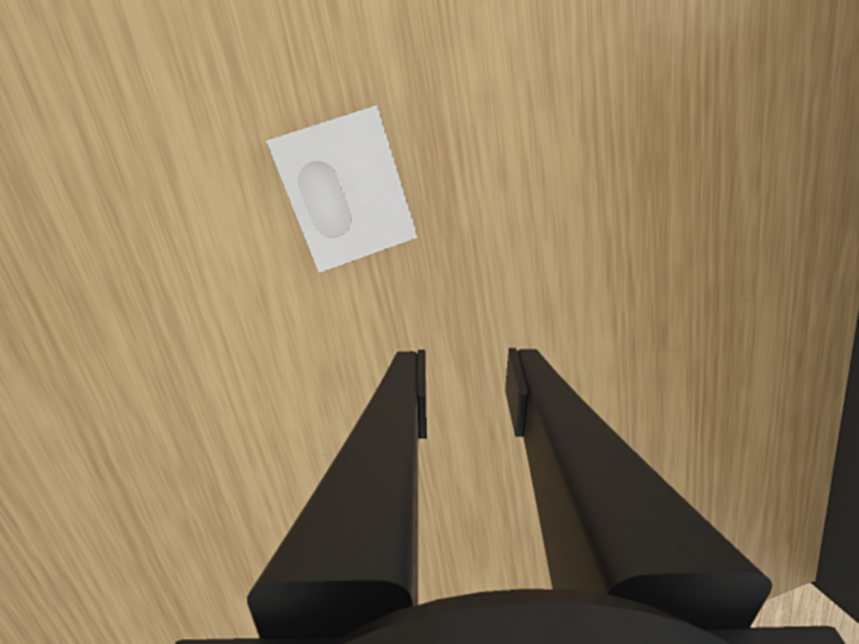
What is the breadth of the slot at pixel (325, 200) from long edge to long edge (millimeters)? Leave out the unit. 31
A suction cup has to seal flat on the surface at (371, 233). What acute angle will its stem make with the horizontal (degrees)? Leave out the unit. 90
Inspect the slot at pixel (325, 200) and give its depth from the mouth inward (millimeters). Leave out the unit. 6
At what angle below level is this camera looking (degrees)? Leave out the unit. 66
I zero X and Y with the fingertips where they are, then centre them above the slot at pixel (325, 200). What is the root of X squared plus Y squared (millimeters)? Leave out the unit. 18
